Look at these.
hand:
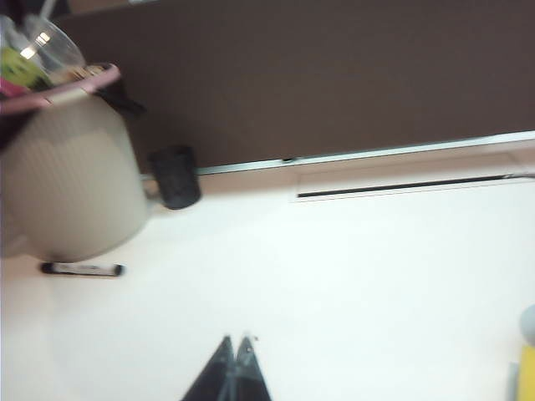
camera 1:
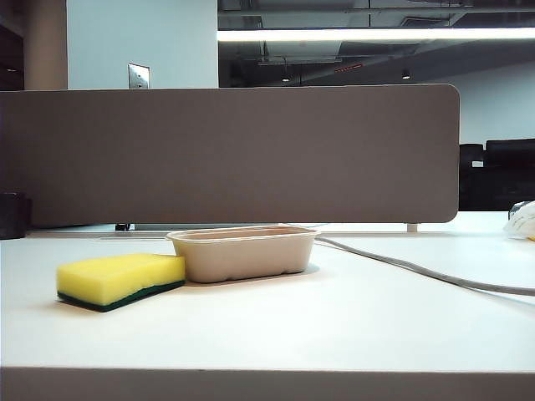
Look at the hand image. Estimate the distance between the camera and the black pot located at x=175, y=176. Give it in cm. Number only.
67.2
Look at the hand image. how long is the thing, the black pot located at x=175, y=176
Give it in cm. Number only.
11.7
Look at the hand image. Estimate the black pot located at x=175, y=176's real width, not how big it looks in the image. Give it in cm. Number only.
7.4
